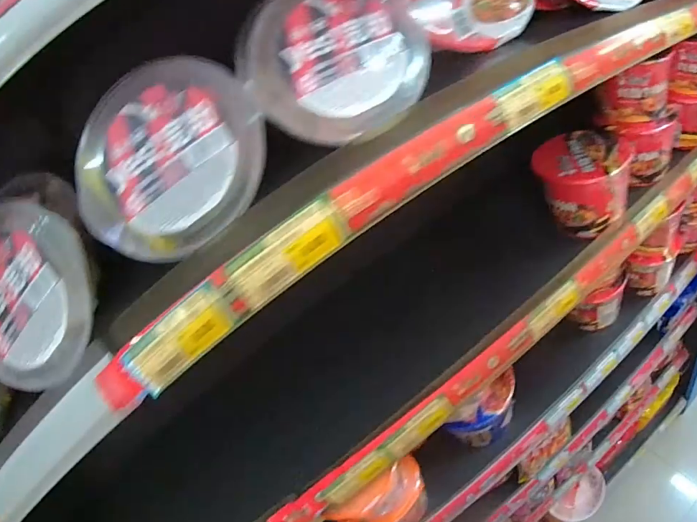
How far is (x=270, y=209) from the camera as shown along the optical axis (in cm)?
29.7

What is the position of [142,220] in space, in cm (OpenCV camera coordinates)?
(-15.1, -2.9, 29.2)

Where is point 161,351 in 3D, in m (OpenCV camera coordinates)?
(-0.133, 0.059, 0.282)

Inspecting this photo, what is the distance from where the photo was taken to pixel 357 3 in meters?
0.301

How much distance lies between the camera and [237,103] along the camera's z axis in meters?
0.300

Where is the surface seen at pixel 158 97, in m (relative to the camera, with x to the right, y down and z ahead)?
(-0.142, -0.114, 0.280)

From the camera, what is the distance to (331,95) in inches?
12.25

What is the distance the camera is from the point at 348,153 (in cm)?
30.0

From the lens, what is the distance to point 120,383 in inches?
10.96

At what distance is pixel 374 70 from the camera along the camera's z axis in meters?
0.318

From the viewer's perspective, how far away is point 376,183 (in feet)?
1.016

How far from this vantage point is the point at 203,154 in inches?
11.90
